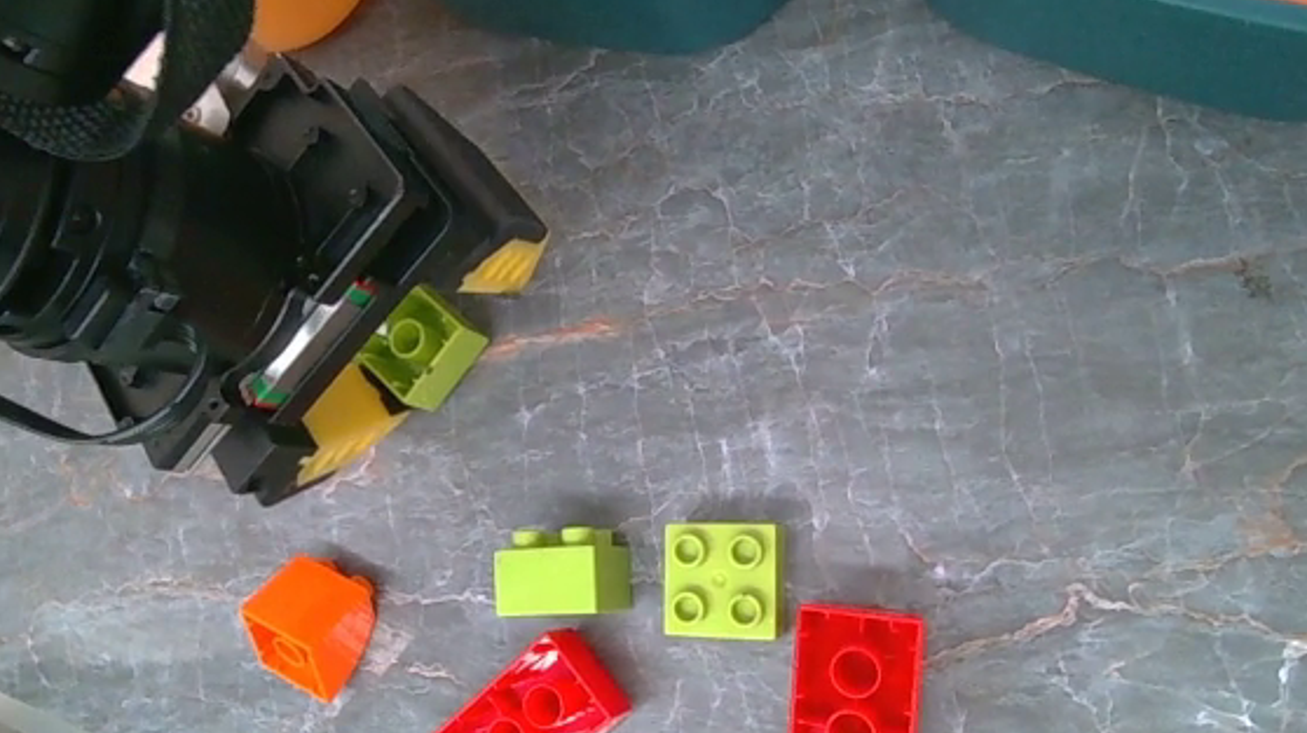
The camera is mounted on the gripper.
Quick one: the orange lego at x=308, y=621 narrower than 8 cm?
yes
For reaching the orange lego at x=308, y=621, does the green square brick at x=422, y=350 go up or down in the picture?
down
In which direction, left or right, would the green square brick at x=422, y=350 need to slide to be horizontally centred in this wrist-camera image?
right
